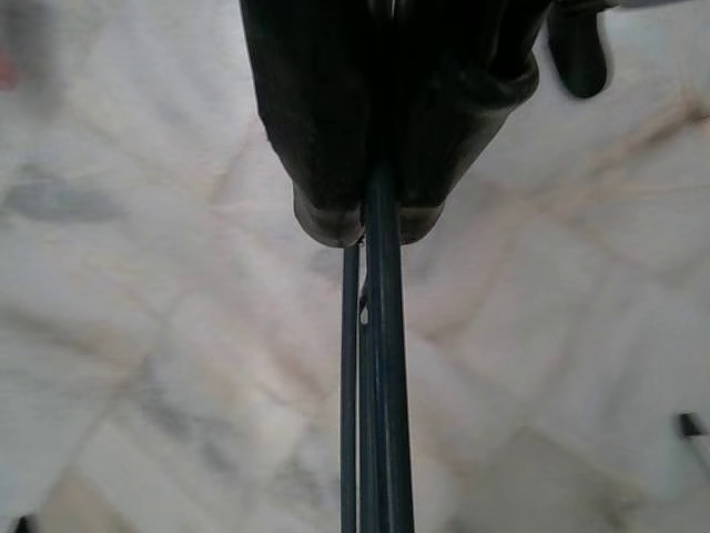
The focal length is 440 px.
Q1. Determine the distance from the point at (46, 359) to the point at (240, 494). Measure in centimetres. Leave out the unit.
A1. 42.7

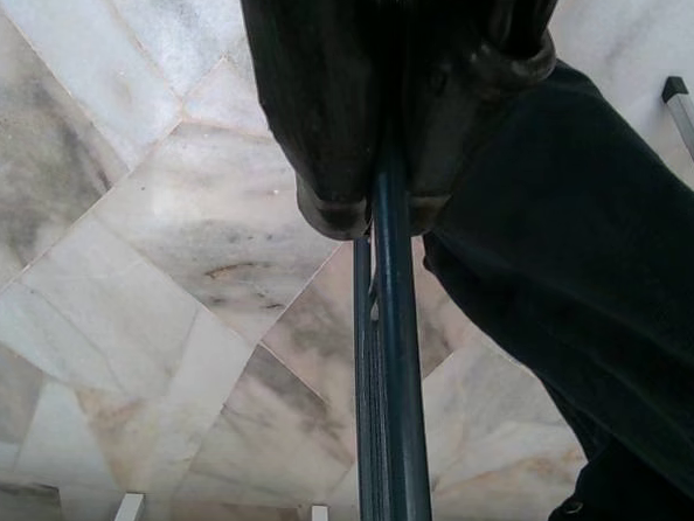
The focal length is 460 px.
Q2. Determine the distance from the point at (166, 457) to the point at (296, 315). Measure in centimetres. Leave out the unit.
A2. 43.2

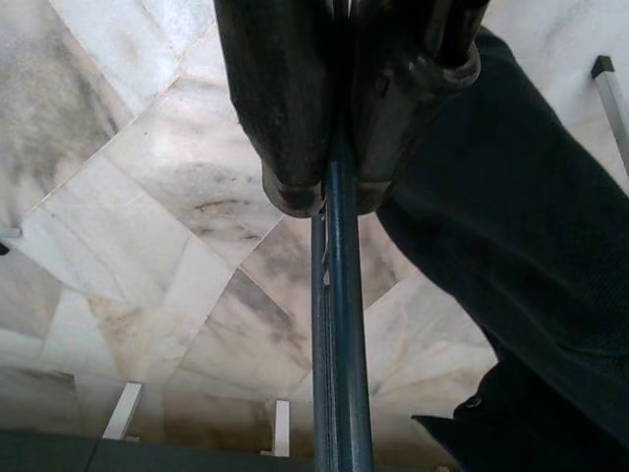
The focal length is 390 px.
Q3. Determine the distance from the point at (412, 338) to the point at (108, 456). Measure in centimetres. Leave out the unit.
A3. 74.2

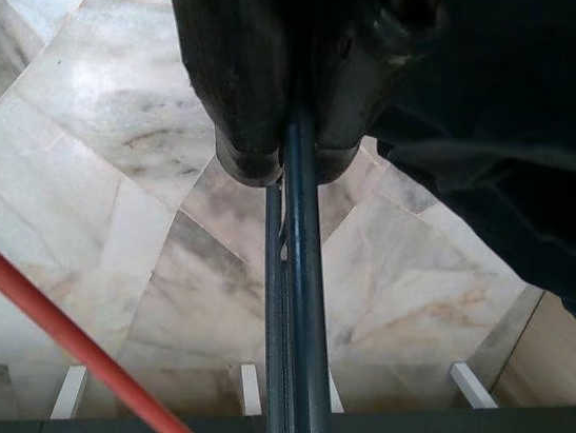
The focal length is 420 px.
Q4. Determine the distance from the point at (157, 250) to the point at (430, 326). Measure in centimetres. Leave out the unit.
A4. 72.7

